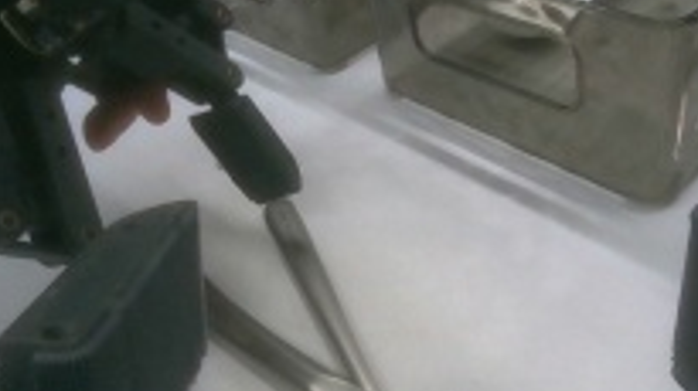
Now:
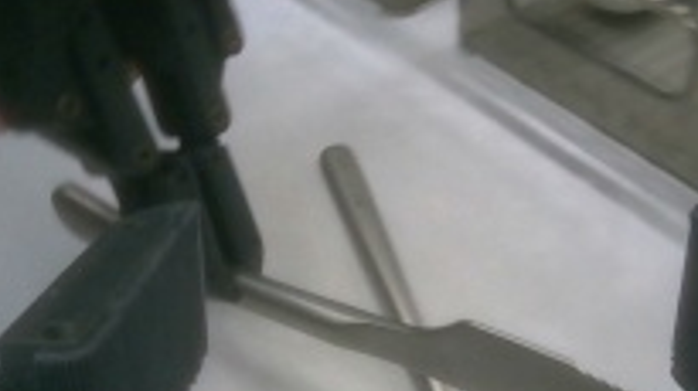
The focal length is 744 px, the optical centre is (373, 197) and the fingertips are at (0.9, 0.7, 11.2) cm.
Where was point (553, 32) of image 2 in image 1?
[466, 66]
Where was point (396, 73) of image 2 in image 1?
[331, 124]
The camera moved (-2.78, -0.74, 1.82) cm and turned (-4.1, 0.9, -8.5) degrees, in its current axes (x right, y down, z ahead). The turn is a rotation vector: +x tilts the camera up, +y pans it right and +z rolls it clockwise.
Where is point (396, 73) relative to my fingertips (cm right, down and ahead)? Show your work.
In image 1: (331, 124)
Lens distortion: small
With the camera's turn undone = (331, 124) rotated by (4.1, -0.9, 8.5) degrees = (334, 64)
Disparity in x = 334 - 396 = -62 px
Pixels from centre = 334 - 373 = -39 px
Depth = (focal length × move right - pixels from centre × move ahead) / disparity = (744 × (-2.78) - (-39) × 1.82) / (-62) = (-2068.32 - (-70.98)) / (-62) = -1997.34 / (-62) = 32.2 cm
Right of the camera = (x - centre x) × depth / focal length = (396 - 373) × 32.2 / 744 = 1.0 cm
Down from the camera = (y - centre y) × depth / focal length = (73 - 197) × 32.2 / 744 = -5.4 cm
Offset = (right, down, depth) - fingertips = (1.0, -5.4, 32.2) - (0.9, 0.7, 11.2) = (0.1, -6.1, 21.0) cm
Between the fingers? no
